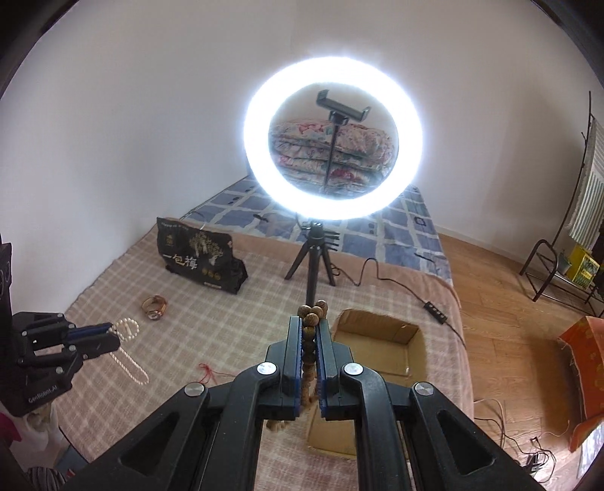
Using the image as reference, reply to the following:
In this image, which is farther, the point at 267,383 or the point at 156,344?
the point at 156,344

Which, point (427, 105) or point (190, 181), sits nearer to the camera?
point (190, 181)

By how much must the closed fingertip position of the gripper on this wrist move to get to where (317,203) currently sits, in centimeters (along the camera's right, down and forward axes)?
(2.1, -13.2, 23.9)

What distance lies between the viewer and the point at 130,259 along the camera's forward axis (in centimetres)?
55.5

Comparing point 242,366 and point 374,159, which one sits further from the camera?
point 374,159

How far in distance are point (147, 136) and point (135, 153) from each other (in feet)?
0.232

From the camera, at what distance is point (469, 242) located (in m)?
1.528

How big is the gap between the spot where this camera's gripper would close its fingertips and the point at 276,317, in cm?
35.7

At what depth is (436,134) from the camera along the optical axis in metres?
1.193

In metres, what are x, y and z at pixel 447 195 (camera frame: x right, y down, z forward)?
(1.049, -0.486, 1.411)

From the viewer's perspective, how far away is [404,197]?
1.195 meters

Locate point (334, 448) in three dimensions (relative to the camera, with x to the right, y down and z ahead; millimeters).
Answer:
(46, 281, 266)

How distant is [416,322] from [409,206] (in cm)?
81.1

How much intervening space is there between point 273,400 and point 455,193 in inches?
71.02

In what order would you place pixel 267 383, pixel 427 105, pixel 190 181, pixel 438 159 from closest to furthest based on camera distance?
1. pixel 267 383
2. pixel 190 181
3. pixel 427 105
4. pixel 438 159

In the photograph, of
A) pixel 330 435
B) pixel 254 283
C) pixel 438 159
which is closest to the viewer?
pixel 330 435

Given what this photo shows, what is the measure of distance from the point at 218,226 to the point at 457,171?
1.561 metres

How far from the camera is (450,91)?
3.175 feet

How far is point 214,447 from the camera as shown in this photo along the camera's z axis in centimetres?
4.1

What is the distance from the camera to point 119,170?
18.77 inches

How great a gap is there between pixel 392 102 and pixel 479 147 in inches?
59.95

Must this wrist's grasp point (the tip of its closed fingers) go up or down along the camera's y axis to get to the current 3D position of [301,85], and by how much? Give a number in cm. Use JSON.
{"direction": "up", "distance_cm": 26.4}

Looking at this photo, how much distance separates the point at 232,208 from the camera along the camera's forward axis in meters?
0.884

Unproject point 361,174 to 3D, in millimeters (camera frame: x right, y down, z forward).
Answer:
(291, -442, 1088)

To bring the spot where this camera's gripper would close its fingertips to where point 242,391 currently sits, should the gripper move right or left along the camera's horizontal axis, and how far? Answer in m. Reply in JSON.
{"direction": "left", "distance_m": 0.021}

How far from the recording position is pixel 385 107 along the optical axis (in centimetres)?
24.2

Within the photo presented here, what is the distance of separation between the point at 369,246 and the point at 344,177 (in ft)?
1.770
